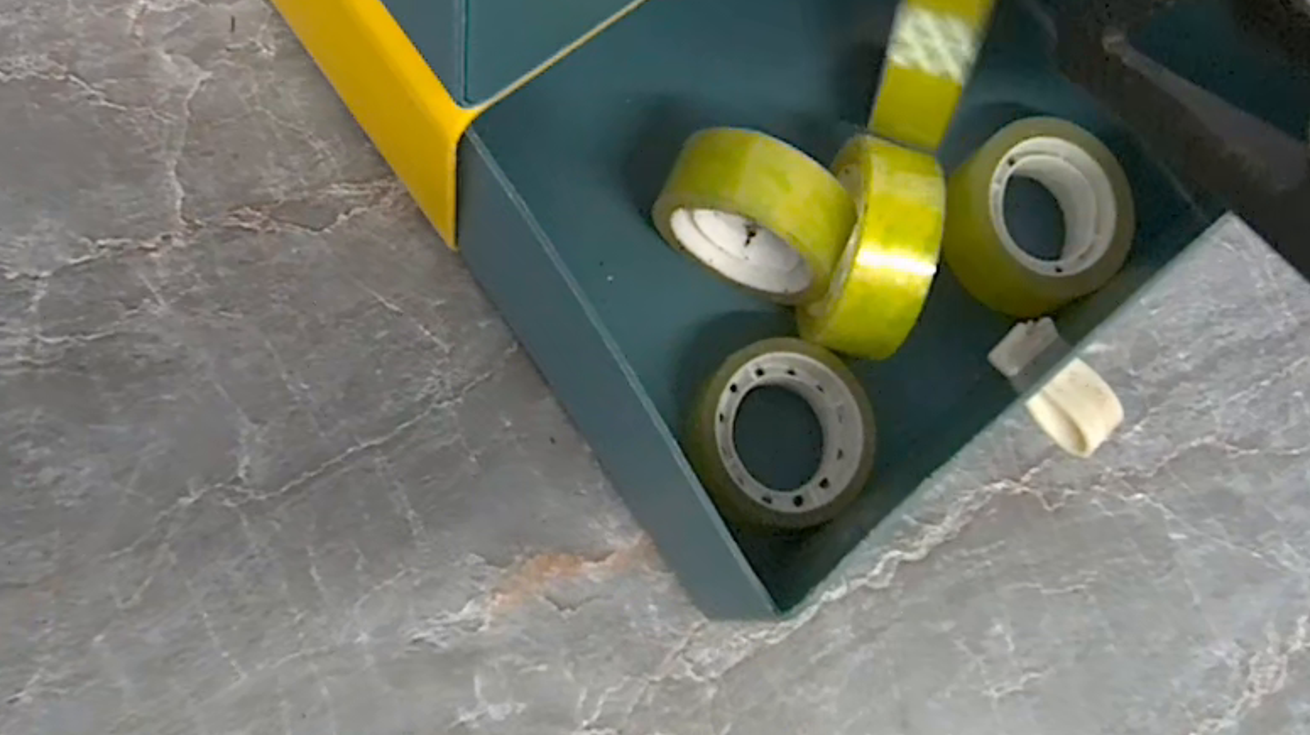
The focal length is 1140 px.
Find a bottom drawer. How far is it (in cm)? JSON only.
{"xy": [758, 41], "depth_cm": 31.6}
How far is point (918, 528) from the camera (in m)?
0.287
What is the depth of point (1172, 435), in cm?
30.3
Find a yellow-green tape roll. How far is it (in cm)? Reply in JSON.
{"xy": [746, 210], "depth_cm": 25.8}
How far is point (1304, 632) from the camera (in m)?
0.292
